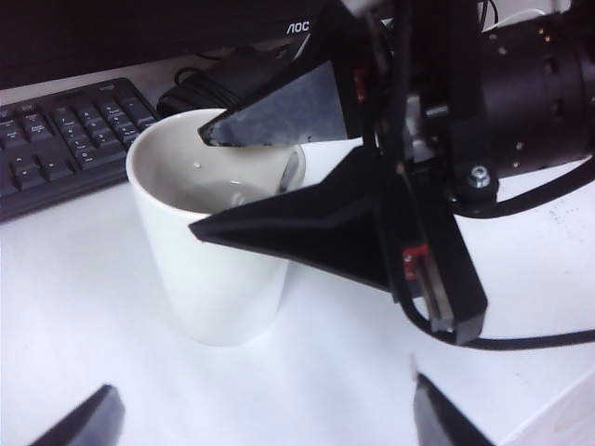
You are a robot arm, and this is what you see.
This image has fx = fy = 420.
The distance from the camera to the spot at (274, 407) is 23.9 cm.
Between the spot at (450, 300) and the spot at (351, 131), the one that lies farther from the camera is the spot at (351, 131).
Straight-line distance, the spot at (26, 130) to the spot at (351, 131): 27.7 cm.
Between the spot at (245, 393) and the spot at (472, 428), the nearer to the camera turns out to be the spot at (472, 428).
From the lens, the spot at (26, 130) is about 33.4 cm away.
